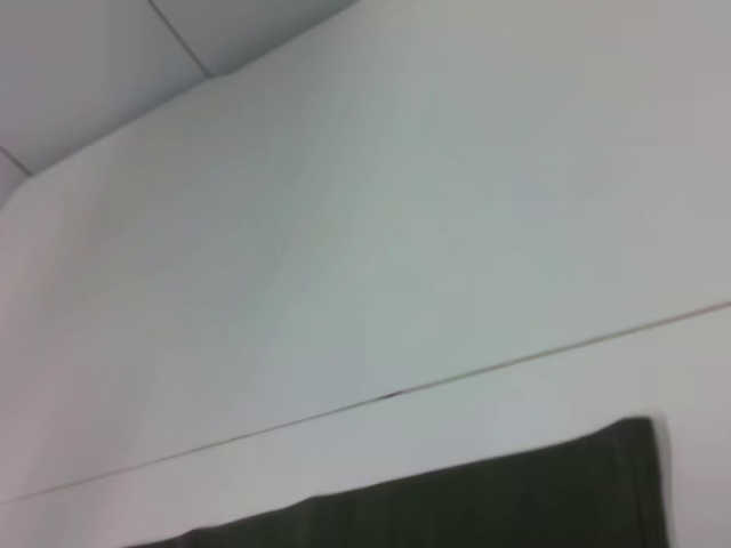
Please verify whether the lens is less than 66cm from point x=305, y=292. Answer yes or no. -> yes
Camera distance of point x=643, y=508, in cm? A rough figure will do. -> approx. 27cm
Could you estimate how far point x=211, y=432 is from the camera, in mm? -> approx. 444mm
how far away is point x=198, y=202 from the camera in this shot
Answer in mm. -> approx. 691mm
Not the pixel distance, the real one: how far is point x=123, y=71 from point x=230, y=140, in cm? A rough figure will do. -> approx. 29cm
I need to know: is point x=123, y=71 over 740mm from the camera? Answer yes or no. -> yes
